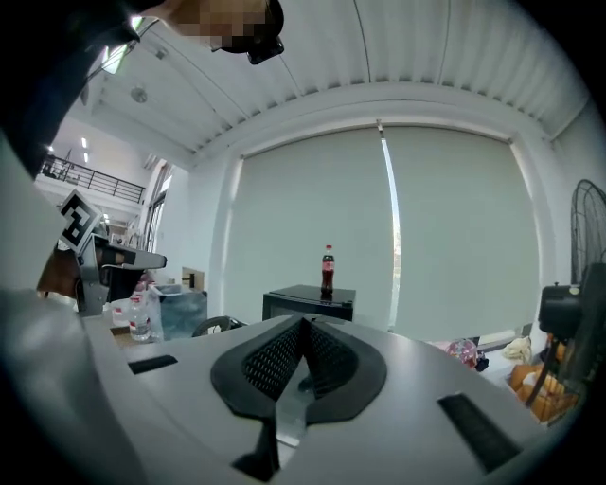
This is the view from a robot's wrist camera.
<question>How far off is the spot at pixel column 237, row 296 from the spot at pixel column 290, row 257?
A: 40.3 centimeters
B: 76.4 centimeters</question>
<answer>B</answer>
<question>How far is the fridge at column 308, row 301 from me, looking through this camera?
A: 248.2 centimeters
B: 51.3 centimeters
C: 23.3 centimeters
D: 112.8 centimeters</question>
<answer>B</answer>
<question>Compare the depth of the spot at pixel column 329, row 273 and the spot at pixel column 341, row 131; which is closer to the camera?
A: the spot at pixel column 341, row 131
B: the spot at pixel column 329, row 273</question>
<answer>B</answer>
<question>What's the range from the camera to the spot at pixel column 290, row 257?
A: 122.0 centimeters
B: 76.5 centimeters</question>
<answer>A</answer>
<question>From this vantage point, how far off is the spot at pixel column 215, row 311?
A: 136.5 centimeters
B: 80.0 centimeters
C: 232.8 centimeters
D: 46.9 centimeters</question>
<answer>A</answer>
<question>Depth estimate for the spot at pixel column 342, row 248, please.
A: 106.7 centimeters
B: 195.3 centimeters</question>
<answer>A</answer>
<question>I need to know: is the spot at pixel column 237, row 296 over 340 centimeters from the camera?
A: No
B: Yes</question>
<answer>A</answer>
